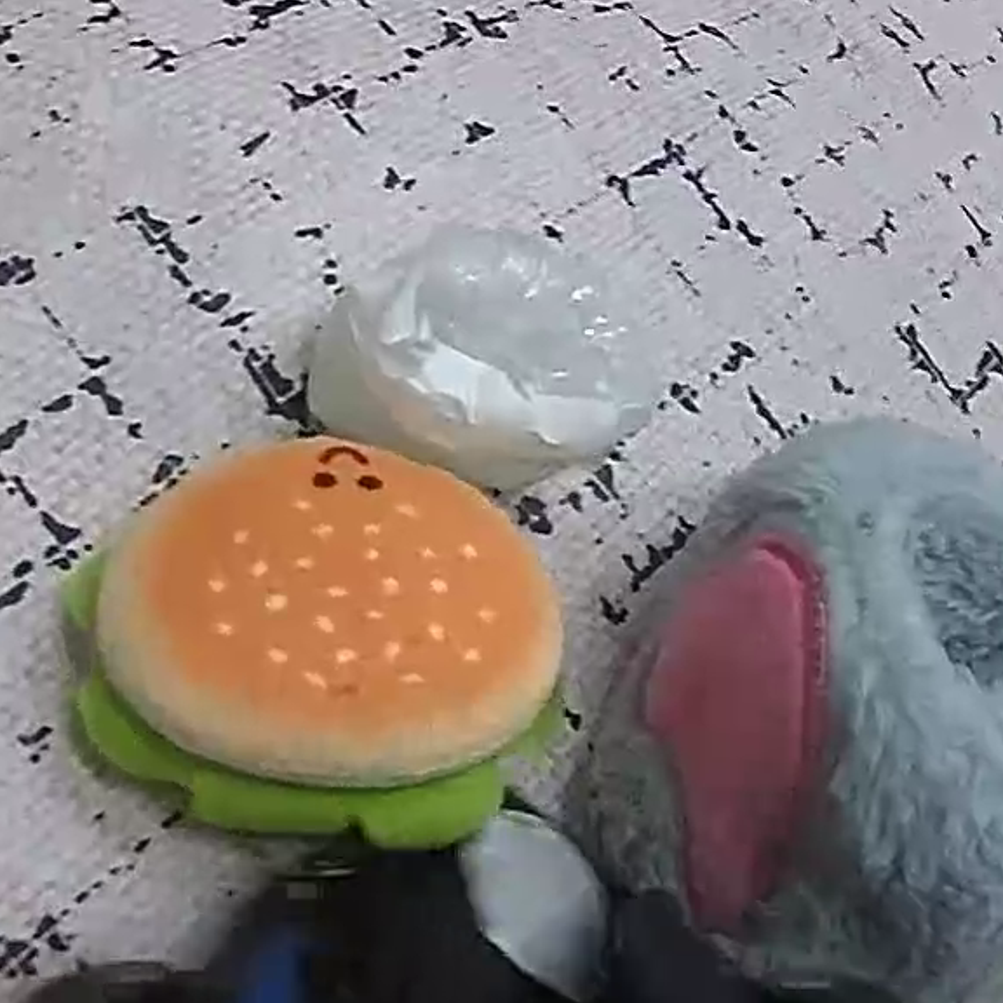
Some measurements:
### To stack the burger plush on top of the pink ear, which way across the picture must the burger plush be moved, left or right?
Right

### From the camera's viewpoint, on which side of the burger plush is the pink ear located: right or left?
Right

